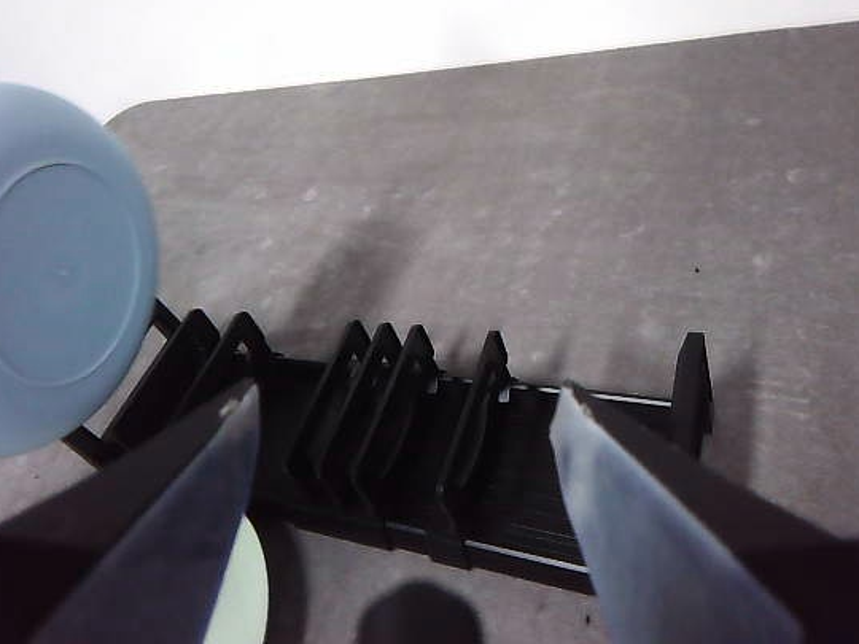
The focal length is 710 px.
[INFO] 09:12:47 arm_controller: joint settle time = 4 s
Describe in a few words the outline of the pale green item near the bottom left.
Rounded, with a curved edge
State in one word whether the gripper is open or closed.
Open
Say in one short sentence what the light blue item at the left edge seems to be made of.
It seems to be made of smooth plastic.
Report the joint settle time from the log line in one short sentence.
The joint settle time is 4 s.
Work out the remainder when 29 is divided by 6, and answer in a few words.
The remainder is five
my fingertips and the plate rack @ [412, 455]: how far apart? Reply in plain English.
About 34.9 cm straight-line.
